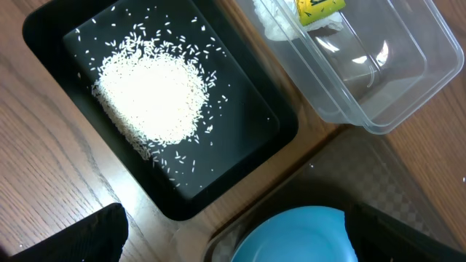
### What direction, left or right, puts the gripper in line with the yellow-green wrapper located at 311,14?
Relative to the gripper, the yellow-green wrapper located at 311,14 is on the right.

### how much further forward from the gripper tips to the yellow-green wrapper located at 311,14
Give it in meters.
The forward offset of the yellow-green wrapper located at 311,14 from the gripper's fingertips along the approach axis is 0.237 m.

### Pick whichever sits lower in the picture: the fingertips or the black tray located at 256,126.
The fingertips are lower in the picture.

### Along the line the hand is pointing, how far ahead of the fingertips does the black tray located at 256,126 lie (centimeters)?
In the pointing direction, the distance still to close between the jaws and the black tray located at 256,126 is 20.9 cm.

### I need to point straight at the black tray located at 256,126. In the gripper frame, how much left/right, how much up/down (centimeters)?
To center the black tray located at 256,126 on the tool axis, the gripper moves 2.8 cm to the right and 5.8 cm down.

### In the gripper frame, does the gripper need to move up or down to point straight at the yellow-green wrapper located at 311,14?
For pointing at the yellow-green wrapper located at 311,14, the required vertical shift in gripper coordinates is up.

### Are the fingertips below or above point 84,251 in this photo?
In the photo, the fingertips are above point 84,251.

